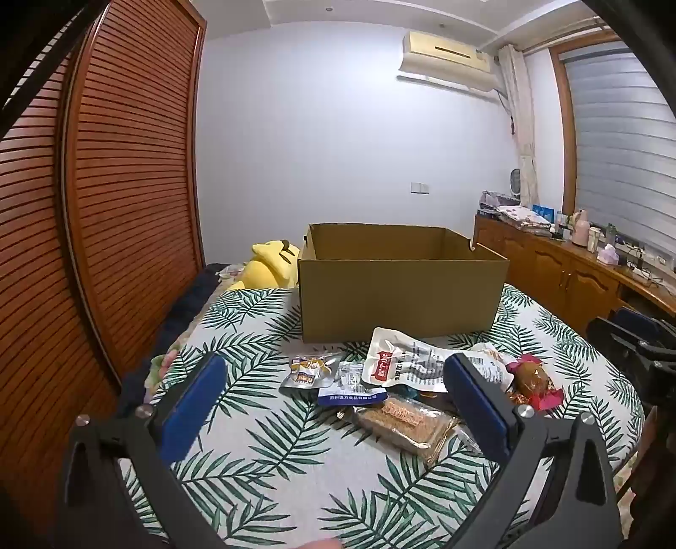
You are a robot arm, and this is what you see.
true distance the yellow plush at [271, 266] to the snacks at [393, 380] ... 80.8 centimeters.
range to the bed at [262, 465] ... 17.8 centimeters.
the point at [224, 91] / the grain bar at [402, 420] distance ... 240.4 centimeters.
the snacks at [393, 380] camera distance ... 24.9 centimeters.
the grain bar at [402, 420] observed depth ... 21.0 centimeters.
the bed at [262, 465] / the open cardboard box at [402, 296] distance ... 25.9 centimeters.
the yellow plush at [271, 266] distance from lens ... 97.9 centimeters.
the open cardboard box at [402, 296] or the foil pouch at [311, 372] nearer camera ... The foil pouch.
